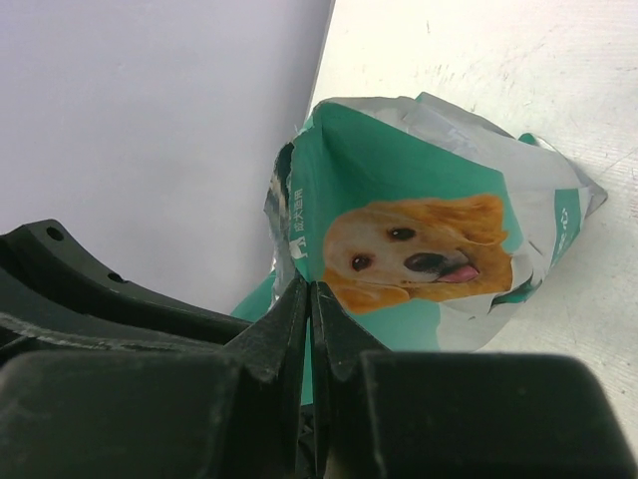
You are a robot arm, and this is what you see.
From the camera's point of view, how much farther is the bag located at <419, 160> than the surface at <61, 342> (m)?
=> 0.048 metres
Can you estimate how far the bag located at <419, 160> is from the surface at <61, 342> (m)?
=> 0.150 metres
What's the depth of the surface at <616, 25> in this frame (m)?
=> 0.351 metres
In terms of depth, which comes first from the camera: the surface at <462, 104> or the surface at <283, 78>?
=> the surface at <462, 104>
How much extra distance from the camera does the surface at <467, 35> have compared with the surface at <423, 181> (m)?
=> 0.278 metres
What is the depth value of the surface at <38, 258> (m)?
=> 0.153 metres
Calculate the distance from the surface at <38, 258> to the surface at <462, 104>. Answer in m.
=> 0.446 metres
